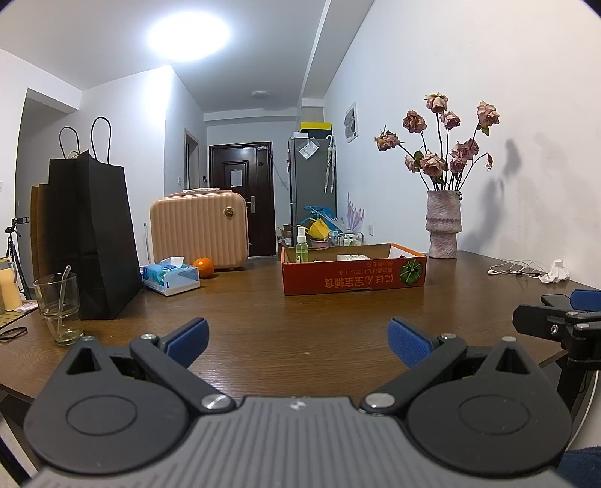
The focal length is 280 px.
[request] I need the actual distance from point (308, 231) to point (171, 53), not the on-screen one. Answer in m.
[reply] Approximately 2.607 m.
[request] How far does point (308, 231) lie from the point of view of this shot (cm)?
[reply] Approximately 315.6 cm.
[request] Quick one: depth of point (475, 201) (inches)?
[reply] Approximately 37.4 in.
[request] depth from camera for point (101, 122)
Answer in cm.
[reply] Approximately 248.6 cm.
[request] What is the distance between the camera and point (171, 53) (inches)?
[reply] Approximately 89.3 in.
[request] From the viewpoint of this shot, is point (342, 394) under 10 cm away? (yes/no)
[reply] No.
